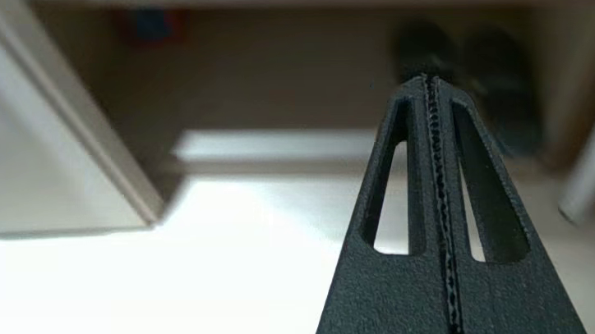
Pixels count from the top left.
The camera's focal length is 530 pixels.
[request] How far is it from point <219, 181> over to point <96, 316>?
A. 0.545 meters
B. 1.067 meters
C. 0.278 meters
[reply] C.
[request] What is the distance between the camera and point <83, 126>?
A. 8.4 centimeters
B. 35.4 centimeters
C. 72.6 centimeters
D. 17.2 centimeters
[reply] C.
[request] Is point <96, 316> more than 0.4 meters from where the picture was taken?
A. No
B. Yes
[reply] B.
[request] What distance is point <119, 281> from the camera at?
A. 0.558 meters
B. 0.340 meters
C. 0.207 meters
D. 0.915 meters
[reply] D.
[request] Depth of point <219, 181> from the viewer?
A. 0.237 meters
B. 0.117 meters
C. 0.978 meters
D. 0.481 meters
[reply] C.
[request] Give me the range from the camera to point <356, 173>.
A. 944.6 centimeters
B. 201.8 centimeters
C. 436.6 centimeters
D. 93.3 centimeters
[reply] D.
